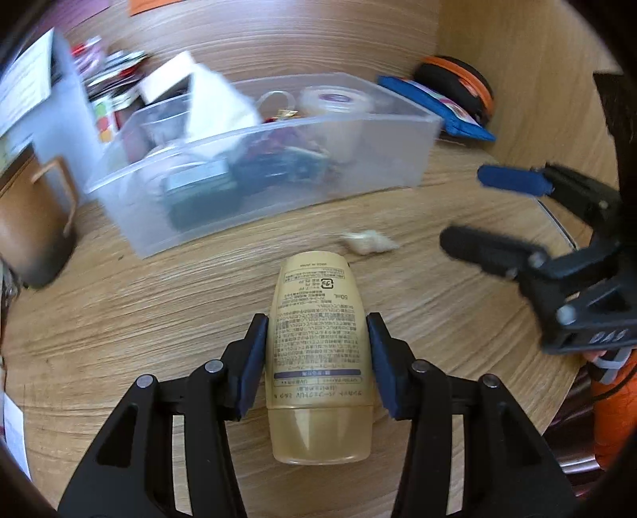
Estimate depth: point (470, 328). 13.3 centimetres
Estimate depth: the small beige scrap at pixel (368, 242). 15.6 centimetres
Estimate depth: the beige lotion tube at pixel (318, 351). 9.3 centimetres
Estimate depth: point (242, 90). 21.2 centimetres
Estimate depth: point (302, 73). 30.5 centimetres
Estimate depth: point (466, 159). 28.9 centimetres
